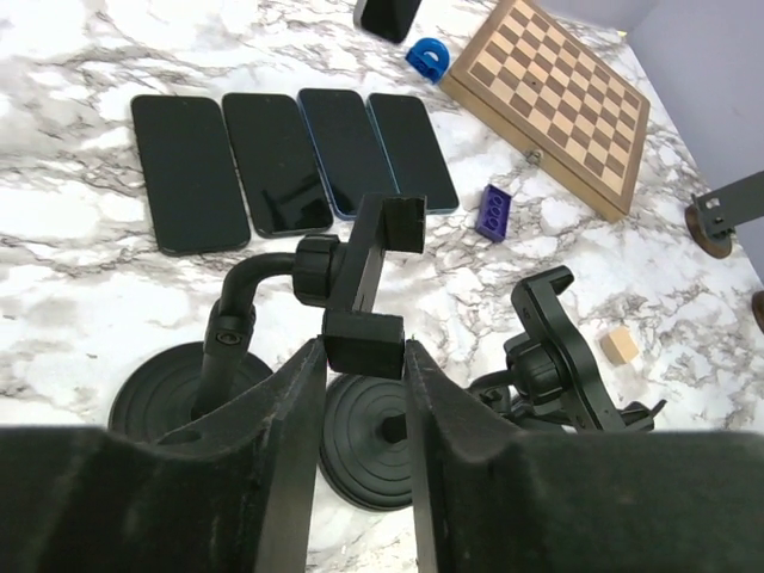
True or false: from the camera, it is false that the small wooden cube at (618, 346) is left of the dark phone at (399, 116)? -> true
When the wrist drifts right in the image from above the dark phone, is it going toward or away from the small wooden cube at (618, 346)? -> toward
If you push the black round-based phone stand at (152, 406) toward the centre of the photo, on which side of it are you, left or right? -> left
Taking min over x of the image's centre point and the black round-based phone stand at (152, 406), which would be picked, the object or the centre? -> the object
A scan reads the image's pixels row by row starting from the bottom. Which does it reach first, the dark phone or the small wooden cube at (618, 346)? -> the small wooden cube
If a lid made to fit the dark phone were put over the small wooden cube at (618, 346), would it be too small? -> no
